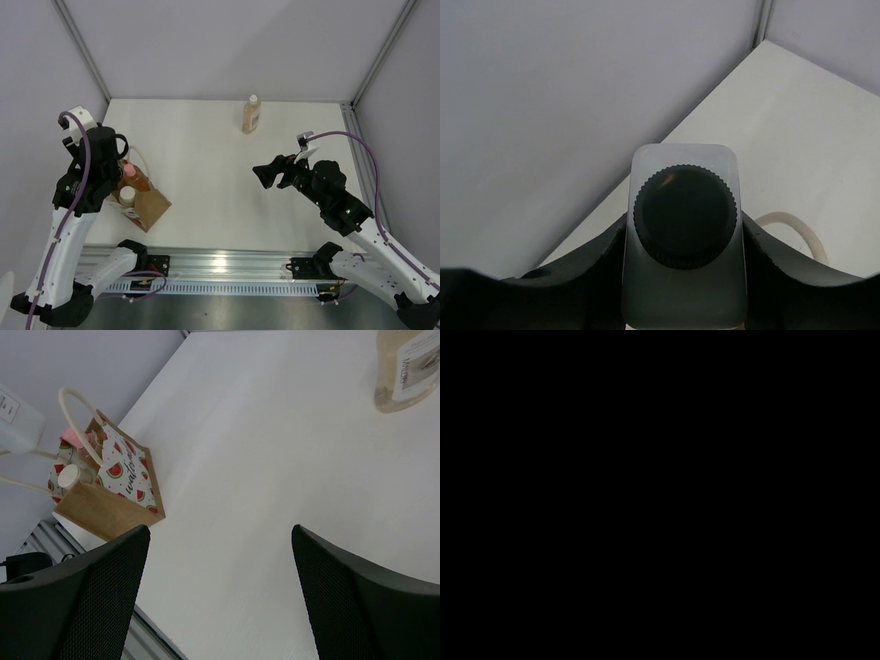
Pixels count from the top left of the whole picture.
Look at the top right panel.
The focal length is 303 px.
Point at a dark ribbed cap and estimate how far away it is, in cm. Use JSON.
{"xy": [685, 212], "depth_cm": 9.3}
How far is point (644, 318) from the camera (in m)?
0.099
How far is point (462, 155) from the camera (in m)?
0.298
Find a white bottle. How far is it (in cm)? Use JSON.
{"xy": [683, 294], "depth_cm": 10.1}
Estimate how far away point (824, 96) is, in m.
0.630
